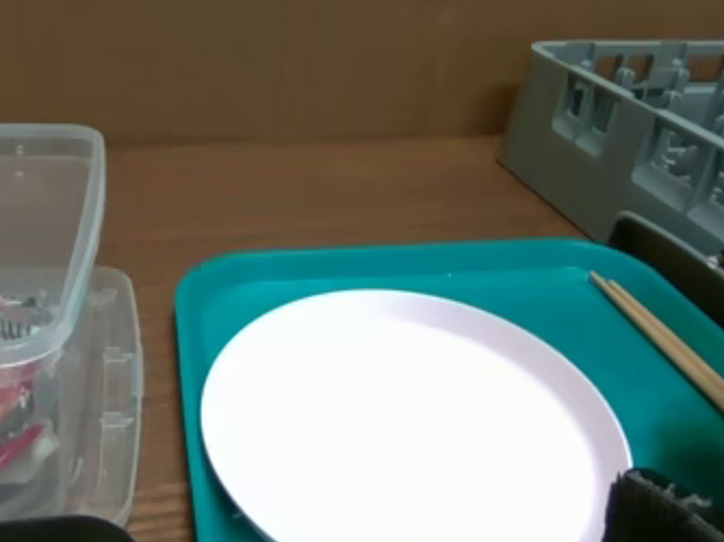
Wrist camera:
- What left-right shift would put the TCP in line with the teal tray at (519, 278)?
- It's 0.157 m to the right.
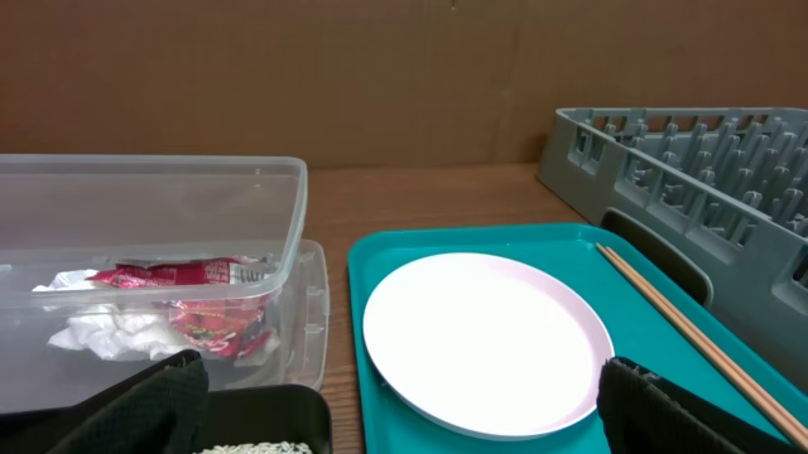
- What left-right shift would put the TCP in line with the teal tray at (553, 246)?
- It's 0.163 m to the right.
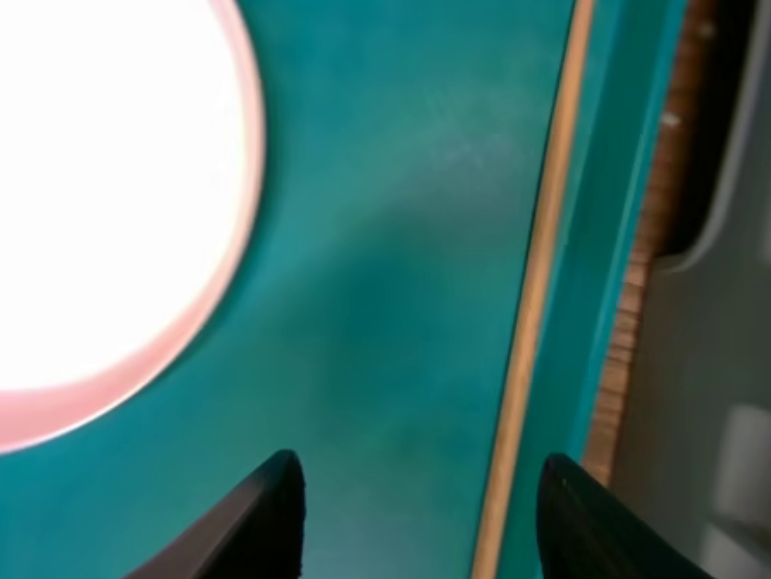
- What left-right shift would put the TCP in line with the large white plate at (69, 133)?
- It's 0.110 m to the left.
